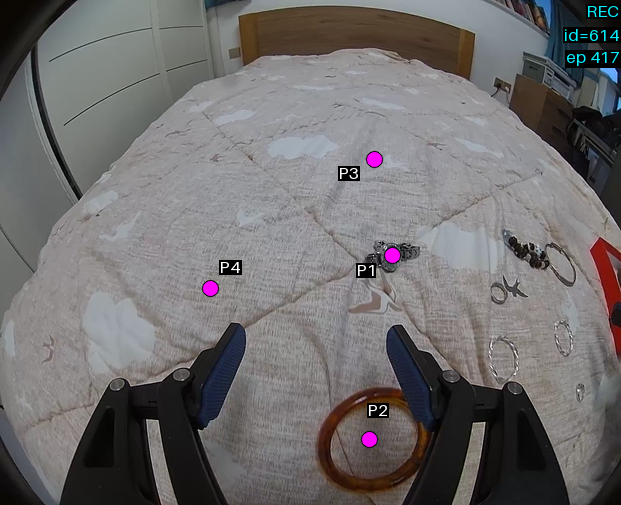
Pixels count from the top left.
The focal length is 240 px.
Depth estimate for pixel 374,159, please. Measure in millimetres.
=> Approximately 296mm
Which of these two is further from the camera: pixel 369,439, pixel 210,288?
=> Pixel 210,288
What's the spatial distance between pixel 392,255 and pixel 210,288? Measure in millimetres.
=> Approximately 152mm
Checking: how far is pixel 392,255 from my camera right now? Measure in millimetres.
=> Approximately 196mm
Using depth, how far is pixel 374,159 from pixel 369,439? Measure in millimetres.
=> Approximately 313mm
